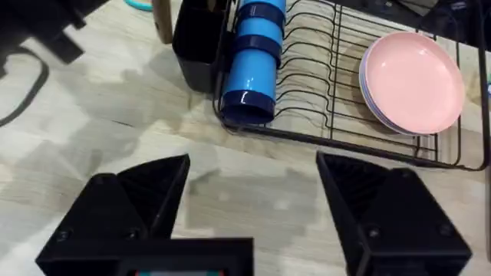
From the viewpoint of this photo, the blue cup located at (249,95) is thirty-six centimetres away.
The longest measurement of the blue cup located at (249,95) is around ten centimetres.
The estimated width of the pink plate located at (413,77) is seventeen centimetres.
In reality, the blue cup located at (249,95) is six centimetres wide.
